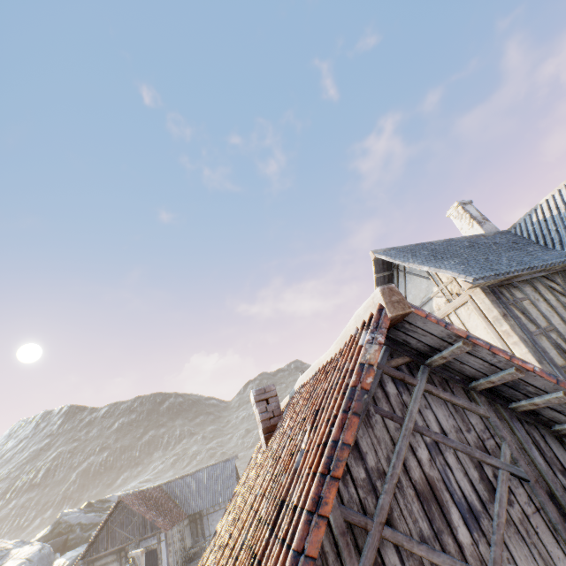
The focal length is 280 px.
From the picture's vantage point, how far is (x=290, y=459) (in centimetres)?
303

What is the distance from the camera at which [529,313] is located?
7.30 metres

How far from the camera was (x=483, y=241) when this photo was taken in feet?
36.4

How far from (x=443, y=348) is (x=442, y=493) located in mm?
1278

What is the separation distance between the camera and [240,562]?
286cm

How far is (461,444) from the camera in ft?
9.06

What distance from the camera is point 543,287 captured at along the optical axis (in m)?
8.01

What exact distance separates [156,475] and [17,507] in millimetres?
39346

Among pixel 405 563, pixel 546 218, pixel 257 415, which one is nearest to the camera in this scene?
pixel 405 563

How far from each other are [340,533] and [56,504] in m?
115

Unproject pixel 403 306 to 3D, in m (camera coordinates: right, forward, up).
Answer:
(1.16, 2.72, -0.23)

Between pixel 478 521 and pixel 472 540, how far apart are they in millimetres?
167

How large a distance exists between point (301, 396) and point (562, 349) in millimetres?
6771

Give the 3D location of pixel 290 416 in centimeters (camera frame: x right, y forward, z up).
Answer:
(12, 466, -221)

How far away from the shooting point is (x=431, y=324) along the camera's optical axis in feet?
9.00

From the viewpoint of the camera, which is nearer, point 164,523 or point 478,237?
point 478,237

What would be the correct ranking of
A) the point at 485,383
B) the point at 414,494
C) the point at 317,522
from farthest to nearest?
1. the point at 485,383
2. the point at 414,494
3. the point at 317,522

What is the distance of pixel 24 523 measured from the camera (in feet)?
241

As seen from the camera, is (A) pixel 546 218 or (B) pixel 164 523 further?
(B) pixel 164 523

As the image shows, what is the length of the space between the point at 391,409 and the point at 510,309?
6.51 metres

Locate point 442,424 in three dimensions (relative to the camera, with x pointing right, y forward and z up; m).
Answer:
(1.61, 2.86, -1.43)

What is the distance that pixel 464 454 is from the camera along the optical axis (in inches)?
108

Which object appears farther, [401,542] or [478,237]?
[478,237]
